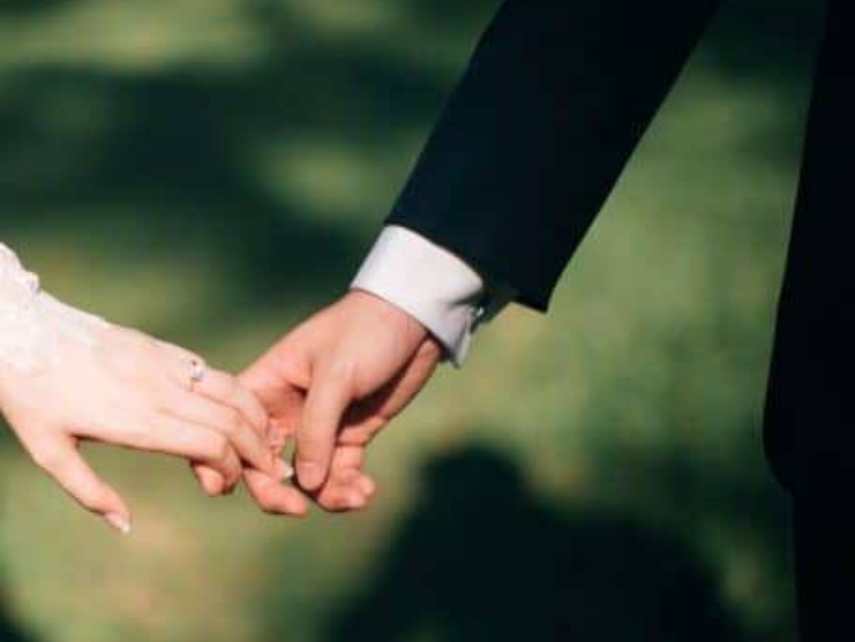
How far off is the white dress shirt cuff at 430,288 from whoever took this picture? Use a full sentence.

The range from the camera to the white dress shirt cuff at 430,288 is 1078 millimeters.

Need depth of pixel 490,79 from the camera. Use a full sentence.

The depth of pixel 490,79 is 1036 millimeters.

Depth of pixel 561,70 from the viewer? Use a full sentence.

Pixel 561,70 sits 1009 millimeters from the camera.

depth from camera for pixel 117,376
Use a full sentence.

Pixel 117,376 lies at roughly 1030 millimeters from the camera.

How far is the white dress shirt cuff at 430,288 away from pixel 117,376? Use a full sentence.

The straight-line distance between the white dress shirt cuff at 430,288 and pixel 117,376 is 185 millimeters.

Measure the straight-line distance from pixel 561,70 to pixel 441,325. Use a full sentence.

The straight-line distance between pixel 561,70 and pixel 441,325 is 163 millimeters.

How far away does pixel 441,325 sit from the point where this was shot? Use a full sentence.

From the viewpoint of this photo, pixel 441,325 is 1094 millimeters away.

